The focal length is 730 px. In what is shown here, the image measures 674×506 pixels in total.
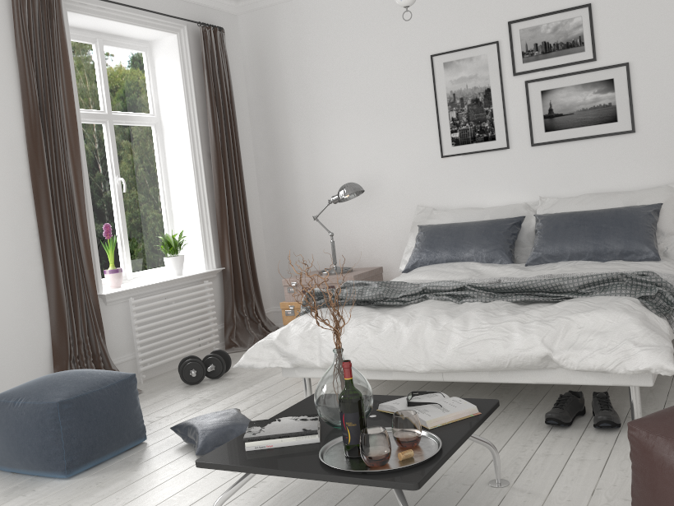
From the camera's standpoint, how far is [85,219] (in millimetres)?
4759

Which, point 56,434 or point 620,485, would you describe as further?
point 56,434

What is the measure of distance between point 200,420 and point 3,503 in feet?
3.05

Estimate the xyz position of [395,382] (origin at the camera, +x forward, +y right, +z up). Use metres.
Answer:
(4.40, 0.35, -0.78)

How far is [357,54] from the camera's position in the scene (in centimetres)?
602

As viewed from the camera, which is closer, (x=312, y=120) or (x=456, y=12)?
(x=456, y=12)

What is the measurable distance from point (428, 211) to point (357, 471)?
147 inches

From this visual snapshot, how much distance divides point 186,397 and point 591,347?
258 cm

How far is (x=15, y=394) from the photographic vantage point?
3.50 meters

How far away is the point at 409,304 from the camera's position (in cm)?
401

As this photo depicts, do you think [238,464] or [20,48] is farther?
[20,48]

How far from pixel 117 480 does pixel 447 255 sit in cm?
274

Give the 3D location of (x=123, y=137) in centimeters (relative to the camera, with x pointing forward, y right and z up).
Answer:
(572, -169, 91)

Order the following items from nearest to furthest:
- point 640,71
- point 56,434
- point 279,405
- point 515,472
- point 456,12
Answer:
point 515,472
point 56,434
point 279,405
point 640,71
point 456,12

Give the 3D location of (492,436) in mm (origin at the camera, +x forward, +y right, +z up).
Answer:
(3292, 697, -820)

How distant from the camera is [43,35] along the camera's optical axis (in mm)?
4561

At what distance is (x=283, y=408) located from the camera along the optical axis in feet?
13.5

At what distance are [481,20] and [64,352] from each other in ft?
12.5

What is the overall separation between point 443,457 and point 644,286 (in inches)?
66.0

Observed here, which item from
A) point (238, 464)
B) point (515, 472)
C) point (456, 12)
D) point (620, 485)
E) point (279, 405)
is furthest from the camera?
point (456, 12)

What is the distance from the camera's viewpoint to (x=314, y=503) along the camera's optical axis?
9.14 ft

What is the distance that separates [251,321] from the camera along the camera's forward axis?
6207 mm

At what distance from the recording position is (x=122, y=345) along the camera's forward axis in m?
5.12
